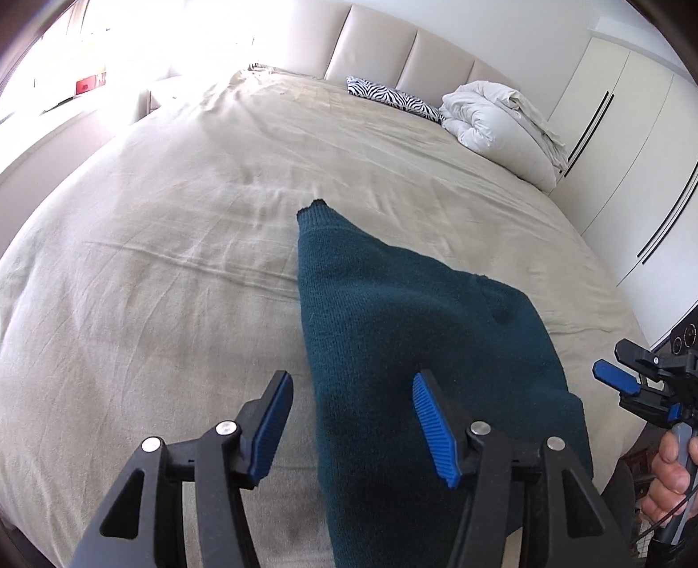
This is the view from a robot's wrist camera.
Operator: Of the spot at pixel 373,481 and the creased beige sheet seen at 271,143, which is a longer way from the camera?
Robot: It would be the creased beige sheet seen at 271,143.
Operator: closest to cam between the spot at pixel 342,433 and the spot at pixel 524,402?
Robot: The spot at pixel 342,433 is the nearer one.
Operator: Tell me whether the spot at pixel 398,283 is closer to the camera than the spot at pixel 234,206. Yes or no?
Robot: Yes
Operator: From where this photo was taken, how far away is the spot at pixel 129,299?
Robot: Depth: 152 mm.
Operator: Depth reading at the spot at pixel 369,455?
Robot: I'd estimate 113 mm.
